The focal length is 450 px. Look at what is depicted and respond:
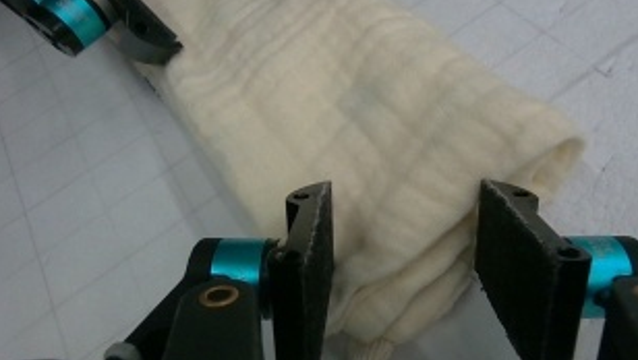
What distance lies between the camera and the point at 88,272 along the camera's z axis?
0.452ft

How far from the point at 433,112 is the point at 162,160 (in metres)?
0.089

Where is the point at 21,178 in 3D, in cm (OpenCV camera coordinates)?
(-10.2, 0.0, 16.5)

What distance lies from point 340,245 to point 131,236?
0.234 feet

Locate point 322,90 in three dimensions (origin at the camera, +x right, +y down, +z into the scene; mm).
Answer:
(1, -26, 131)

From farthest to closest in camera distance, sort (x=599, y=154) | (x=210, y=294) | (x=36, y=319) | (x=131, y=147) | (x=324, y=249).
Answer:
(x=131, y=147) → (x=36, y=319) → (x=599, y=154) → (x=324, y=249) → (x=210, y=294)

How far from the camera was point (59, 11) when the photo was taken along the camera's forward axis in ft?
0.433

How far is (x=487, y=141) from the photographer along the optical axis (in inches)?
3.88

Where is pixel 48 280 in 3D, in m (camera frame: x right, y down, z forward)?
(-0.080, 0.030, 0.140)

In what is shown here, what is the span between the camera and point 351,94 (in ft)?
0.412

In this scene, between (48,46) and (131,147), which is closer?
(131,147)

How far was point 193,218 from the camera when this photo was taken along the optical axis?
0.450ft

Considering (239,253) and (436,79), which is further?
(436,79)

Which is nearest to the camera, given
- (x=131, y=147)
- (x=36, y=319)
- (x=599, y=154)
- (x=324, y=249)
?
(x=324, y=249)

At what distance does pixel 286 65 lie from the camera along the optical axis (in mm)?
146

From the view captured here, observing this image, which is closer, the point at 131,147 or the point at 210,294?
the point at 210,294

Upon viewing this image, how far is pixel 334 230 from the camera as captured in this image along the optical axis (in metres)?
0.104

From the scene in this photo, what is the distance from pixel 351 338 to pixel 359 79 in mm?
70

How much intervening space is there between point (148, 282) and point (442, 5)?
0.421 ft

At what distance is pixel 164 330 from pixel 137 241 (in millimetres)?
79

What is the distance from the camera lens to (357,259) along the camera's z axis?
99mm

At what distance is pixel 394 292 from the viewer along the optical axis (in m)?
0.094

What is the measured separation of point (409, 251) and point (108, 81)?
13.9 centimetres
